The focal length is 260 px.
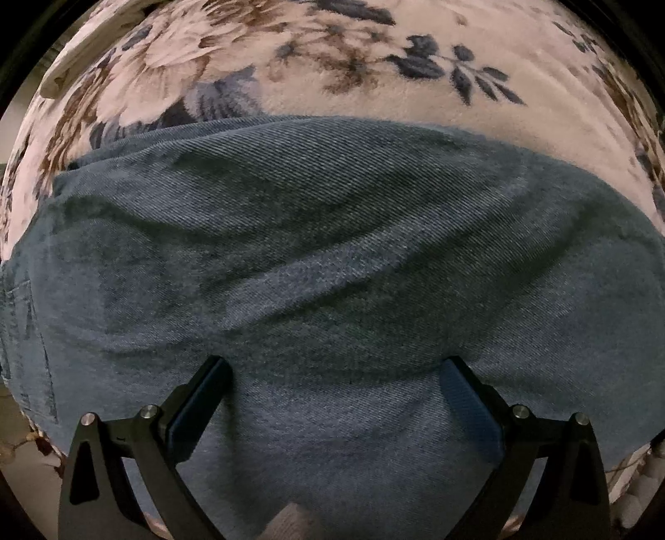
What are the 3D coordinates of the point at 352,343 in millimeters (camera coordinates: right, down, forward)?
(8, 26, 103)

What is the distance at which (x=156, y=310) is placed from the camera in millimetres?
106

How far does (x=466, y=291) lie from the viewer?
0.320ft

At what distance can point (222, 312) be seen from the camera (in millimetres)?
104

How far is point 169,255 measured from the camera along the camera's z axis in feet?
0.331

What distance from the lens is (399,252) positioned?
9.0 centimetres

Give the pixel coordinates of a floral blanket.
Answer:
(374, 54)

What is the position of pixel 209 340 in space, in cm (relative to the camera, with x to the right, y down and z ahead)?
(-5.8, 2.8, 10.7)

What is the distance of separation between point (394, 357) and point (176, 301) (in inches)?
4.11

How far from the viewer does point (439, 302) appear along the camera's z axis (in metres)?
0.098

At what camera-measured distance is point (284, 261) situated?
9.8 centimetres

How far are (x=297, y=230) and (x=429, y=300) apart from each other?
0.059 metres

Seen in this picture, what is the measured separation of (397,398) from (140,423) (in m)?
0.109

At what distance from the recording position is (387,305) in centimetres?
9.8

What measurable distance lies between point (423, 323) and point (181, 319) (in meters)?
0.112
